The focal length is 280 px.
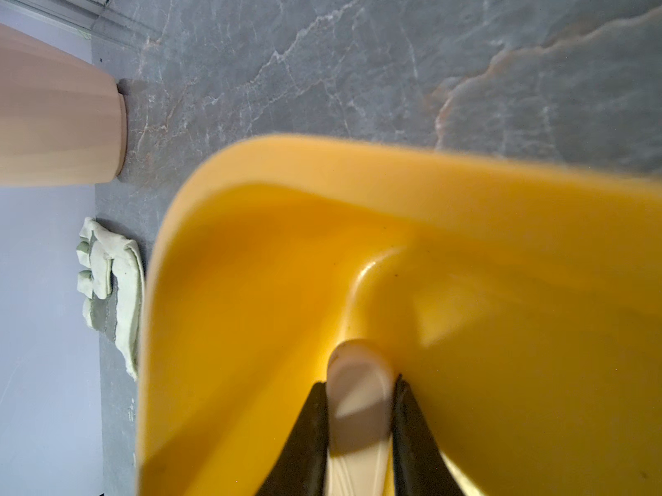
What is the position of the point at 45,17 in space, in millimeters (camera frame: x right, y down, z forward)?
(-338, -256, 357)

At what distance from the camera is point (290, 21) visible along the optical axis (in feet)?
0.401

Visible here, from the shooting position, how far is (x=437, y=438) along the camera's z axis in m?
0.085

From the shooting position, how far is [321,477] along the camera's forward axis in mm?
75

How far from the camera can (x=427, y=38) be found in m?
0.083

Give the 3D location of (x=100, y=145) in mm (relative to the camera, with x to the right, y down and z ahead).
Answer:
(-212, -89, 276)

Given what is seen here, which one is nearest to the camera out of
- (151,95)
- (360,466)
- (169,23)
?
(360,466)

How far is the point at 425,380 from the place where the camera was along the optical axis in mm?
87

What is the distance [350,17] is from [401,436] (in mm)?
130

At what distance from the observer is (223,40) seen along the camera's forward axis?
0.160 meters

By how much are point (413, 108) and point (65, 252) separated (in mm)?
514

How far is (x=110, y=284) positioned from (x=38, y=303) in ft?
0.539

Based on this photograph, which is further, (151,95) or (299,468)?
(151,95)

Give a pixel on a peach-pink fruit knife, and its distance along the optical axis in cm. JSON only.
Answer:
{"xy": [356, 387], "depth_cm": 7.9}

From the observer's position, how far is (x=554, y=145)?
63mm

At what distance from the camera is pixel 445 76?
80 mm

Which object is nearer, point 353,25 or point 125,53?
point 353,25

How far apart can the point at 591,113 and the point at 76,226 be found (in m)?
0.548
